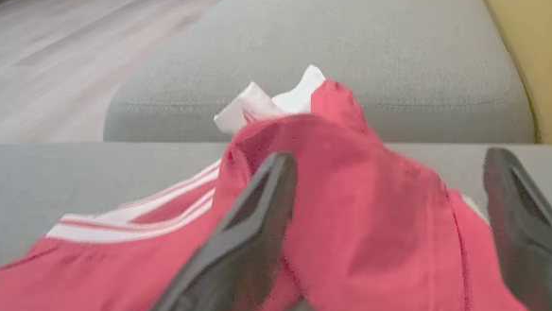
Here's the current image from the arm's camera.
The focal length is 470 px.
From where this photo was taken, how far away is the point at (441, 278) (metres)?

0.208 m.

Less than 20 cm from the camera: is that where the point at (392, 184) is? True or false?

False

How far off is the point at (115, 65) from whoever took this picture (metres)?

I'd say 1.725 m.

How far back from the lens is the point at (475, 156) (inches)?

Its depth is about 14.0 in.

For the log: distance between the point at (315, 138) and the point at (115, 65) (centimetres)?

Estimated: 160.4 cm.

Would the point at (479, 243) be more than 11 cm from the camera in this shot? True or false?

True

